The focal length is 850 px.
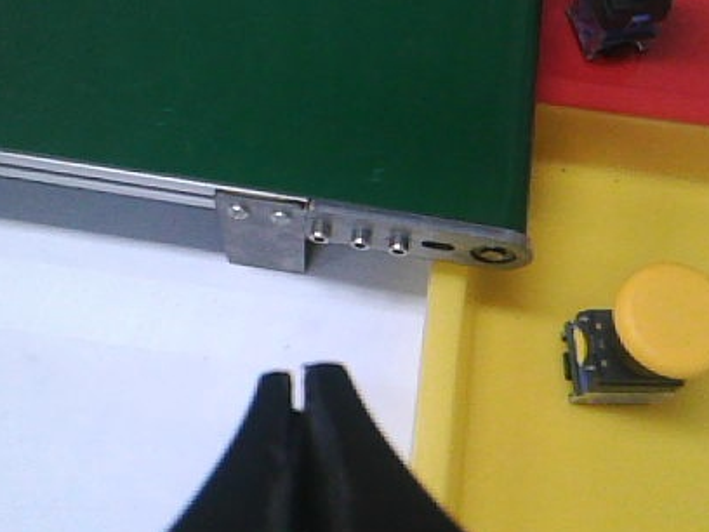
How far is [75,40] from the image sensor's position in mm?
316

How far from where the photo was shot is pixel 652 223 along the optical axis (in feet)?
1.251

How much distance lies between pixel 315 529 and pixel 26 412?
0.276 m

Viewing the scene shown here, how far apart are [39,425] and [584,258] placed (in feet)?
0.770

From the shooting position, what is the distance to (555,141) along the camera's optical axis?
1.250 ft

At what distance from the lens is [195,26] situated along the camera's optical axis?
321 mm

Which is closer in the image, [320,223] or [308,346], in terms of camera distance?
[320,223]

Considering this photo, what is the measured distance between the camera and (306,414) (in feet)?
0.331

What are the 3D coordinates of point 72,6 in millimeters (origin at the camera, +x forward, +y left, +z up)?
(320, 109, 101)

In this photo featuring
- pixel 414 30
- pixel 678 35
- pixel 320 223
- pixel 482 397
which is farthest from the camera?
pixel 678 35

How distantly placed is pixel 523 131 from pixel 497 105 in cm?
1.4

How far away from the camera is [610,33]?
386 mm

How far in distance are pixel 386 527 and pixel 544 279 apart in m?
0.303

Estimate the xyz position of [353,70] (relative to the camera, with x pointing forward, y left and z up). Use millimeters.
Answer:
(319, 0, 74)

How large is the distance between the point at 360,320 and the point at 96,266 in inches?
4.51

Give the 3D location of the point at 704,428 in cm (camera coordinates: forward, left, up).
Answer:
(35.3, -13.6, -6.3)

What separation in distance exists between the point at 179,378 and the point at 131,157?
0.096 metres

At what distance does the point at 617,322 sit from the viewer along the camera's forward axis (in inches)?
11.33

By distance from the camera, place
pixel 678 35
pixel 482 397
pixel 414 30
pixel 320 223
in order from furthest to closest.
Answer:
pixel 678 35, pixel 482 397, pixel 414 30, pixel 320 223

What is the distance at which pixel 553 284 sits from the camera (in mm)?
370

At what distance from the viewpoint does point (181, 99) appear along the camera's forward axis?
310 mm

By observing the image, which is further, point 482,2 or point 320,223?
point 482,2

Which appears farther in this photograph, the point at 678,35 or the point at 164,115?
the point at 678,35
